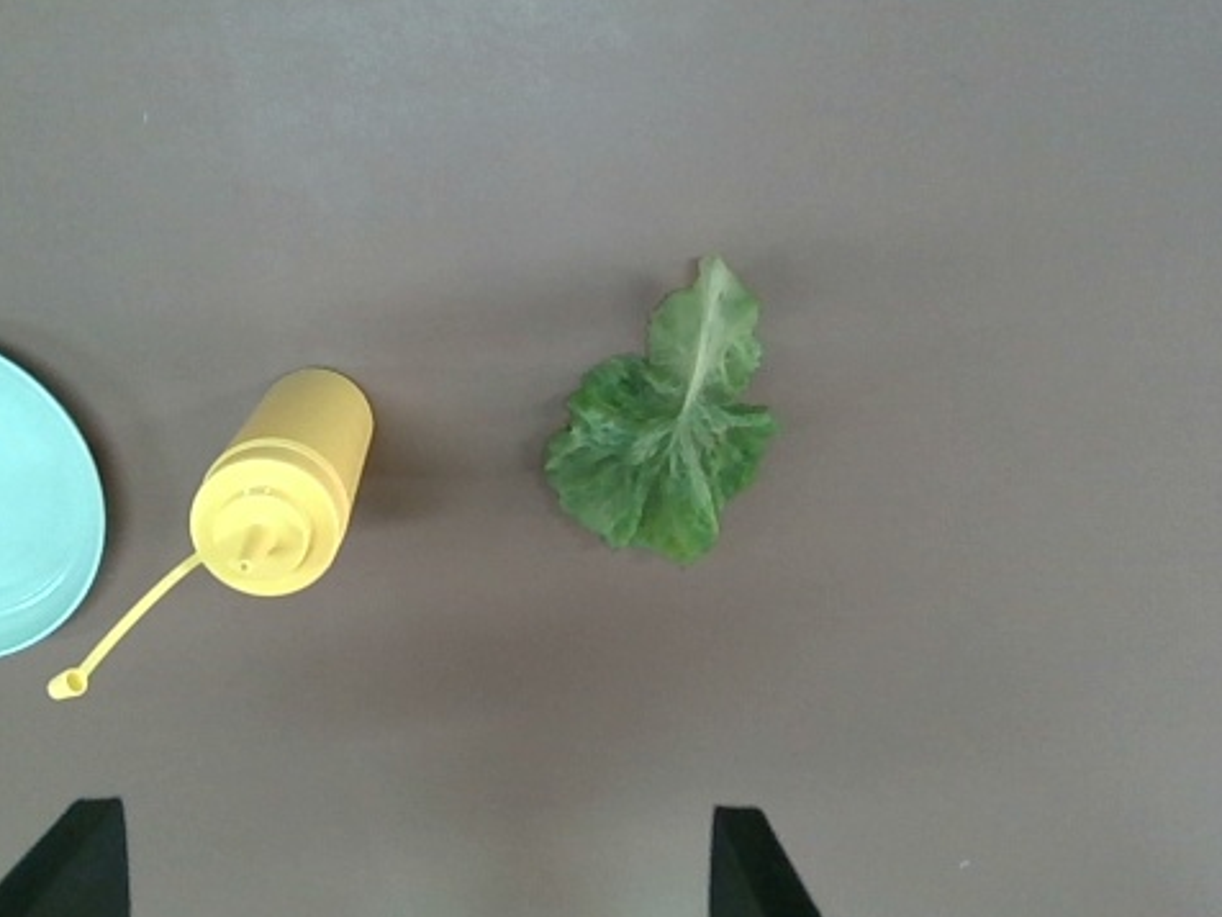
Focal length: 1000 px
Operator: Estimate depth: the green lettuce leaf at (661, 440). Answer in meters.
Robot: 0.551 meters
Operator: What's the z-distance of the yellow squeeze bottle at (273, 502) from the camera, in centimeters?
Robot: 39.7 centimeters
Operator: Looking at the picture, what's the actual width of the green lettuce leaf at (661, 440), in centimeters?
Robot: 10.6 centimeters
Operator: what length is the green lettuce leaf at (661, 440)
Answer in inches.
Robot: 6.2 inches
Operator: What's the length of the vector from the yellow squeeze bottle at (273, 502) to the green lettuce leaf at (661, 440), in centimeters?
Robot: 23.9 centimeters
